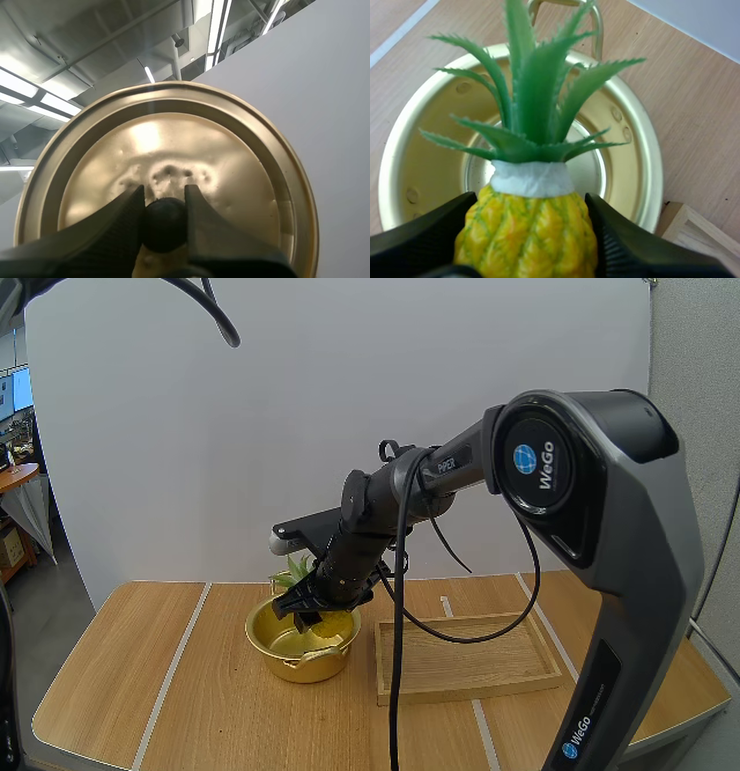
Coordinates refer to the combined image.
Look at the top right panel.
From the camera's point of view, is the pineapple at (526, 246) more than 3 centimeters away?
yes
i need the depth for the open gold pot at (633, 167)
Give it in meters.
0.129 meters
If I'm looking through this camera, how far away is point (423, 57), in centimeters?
23.1 centimeters
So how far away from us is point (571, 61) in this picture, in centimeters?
13.6 centimeters
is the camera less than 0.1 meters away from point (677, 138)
no
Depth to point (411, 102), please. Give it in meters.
0.140 meters
